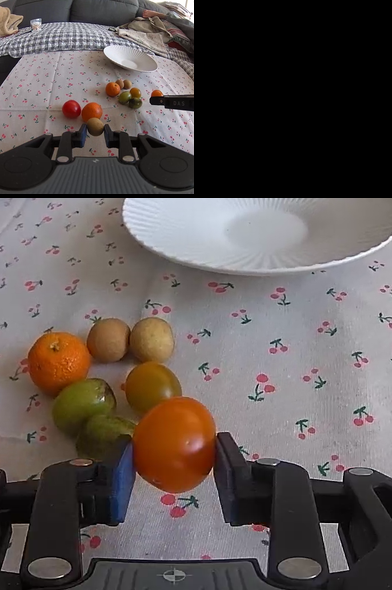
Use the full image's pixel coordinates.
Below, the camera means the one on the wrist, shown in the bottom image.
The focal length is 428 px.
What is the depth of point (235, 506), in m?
0.098
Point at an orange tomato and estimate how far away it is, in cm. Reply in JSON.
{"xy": [175, 443], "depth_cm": 12.8}
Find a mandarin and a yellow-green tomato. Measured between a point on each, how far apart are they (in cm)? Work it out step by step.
Mandarin: at (58, 361), depth ≈ 23.4 cm
Yellow-green tomato: at (153, 386), depth ≈ 21.9 cm
Gap in the image plane ≈ 5.6 cm
Depth gap = 23.4 - 21.9 = 1.5 cm
Distance = √(gap in the image plane² + depth gap²) = √(5.6² + 1.5²) = 5.8 cm
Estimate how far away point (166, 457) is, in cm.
12.7
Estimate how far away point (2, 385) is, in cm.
26.5
